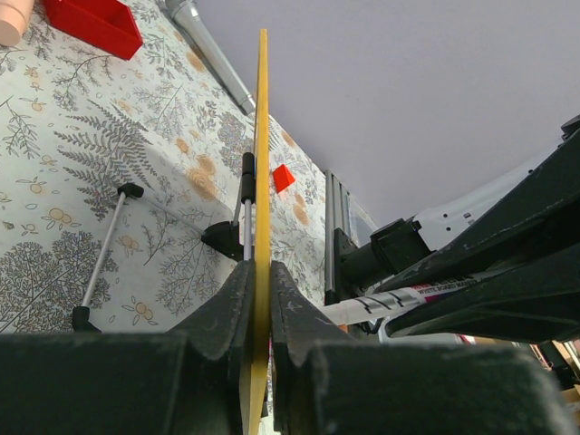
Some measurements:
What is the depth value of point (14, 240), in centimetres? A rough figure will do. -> It's 25cm away.
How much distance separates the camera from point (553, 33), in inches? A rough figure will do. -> 28in, roughly.
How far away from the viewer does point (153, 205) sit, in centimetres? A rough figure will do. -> It's about 37cm away.
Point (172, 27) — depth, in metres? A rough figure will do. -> 0.64m from the camera.
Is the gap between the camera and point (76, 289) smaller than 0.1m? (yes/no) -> No.
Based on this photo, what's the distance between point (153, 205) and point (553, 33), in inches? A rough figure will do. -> About 30in, straight-line.
